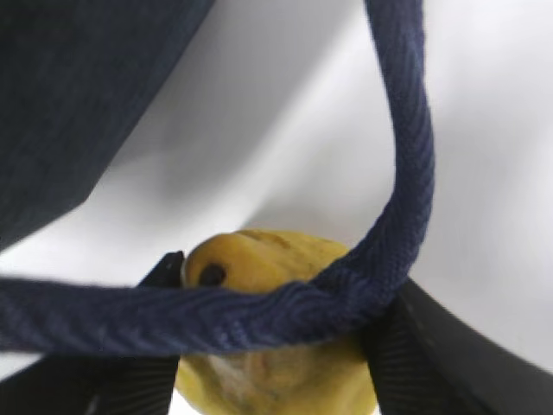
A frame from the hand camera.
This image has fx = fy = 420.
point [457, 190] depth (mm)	192
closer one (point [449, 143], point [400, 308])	point [400, 308]
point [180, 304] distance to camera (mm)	83
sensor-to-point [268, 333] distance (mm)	83
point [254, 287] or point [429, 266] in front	point [254, 287]
